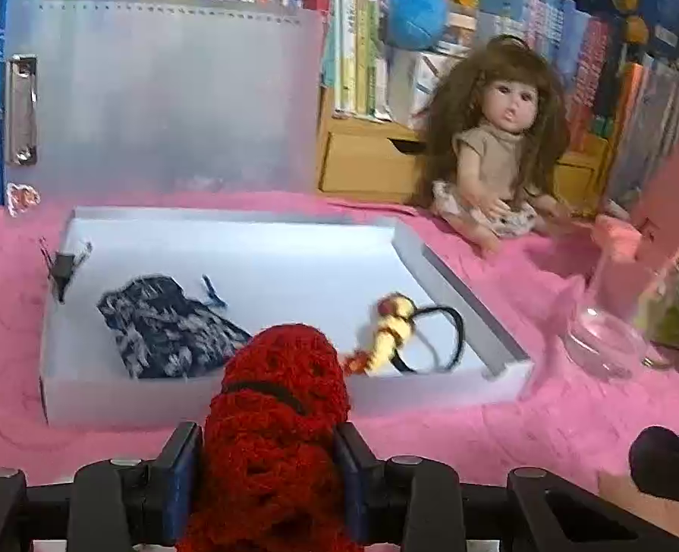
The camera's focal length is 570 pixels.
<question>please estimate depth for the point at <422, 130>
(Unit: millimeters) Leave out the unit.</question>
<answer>656</answer>
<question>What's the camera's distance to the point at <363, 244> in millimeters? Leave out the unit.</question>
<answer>517</answer>
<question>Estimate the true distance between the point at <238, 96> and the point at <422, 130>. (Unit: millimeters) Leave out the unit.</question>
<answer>233</answer>
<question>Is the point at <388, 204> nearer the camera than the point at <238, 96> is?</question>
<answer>no</answer>
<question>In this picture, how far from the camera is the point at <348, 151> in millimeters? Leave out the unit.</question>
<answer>625</answer>
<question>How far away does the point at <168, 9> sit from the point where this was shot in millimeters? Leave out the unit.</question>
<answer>459</answer>
